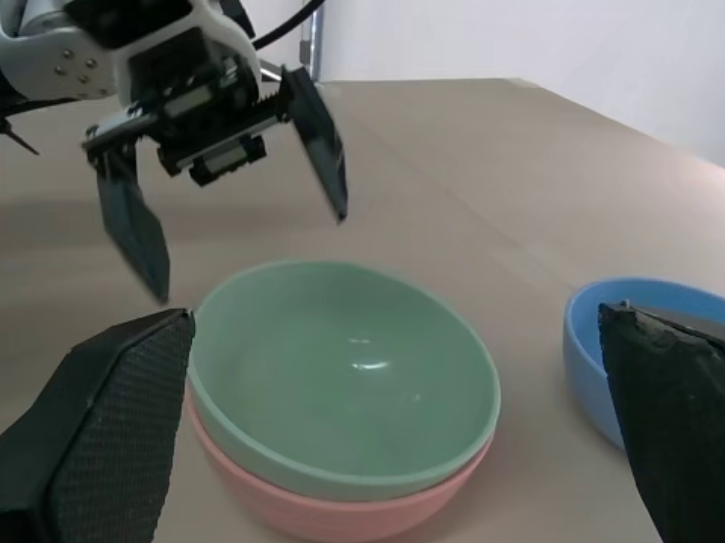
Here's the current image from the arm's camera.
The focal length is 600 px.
Query: how far apart the pink bowl seen at column 348, row 510 and the surface at column 527, row 235
Round it.
Result: 35 cm.
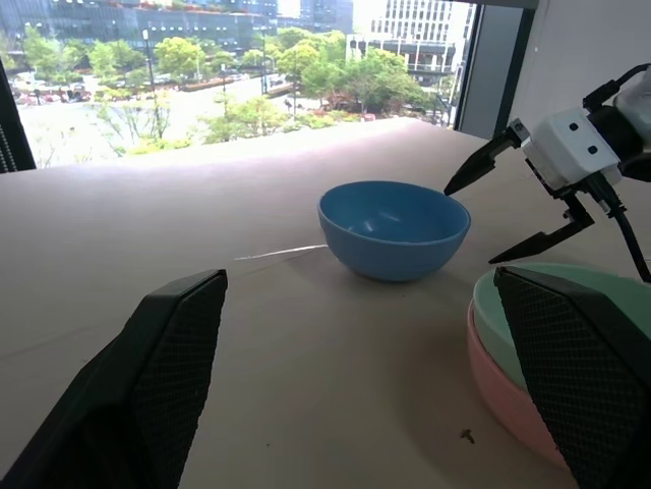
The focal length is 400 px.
Query: how far apart the surface at column 323, row 344 and the surface at column 271, row 440
Round it.
Result: 8 cm.
